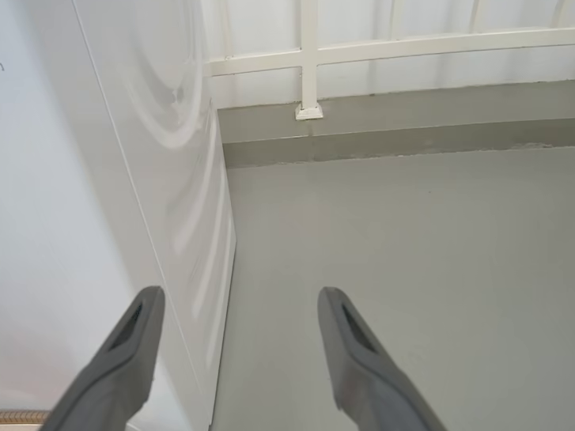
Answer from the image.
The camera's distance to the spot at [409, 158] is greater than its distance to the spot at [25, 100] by 85.1 centimeters.
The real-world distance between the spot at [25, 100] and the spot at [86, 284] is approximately 13.4 centimeters.
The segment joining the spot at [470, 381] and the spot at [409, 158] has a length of 61.2 centimeters.
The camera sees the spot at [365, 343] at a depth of 8.6 centimeters.
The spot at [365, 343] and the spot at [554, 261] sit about 77.0 centimeters from each other.
